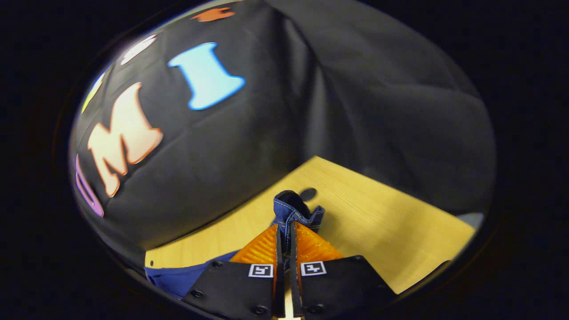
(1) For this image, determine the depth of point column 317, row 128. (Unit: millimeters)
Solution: 525 millimeters
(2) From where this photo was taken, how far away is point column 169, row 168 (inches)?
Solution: 11.7 inches
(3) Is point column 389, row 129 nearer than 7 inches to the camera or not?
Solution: no
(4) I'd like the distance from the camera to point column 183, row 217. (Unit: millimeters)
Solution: 358 millimeters
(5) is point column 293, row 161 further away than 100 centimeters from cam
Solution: no
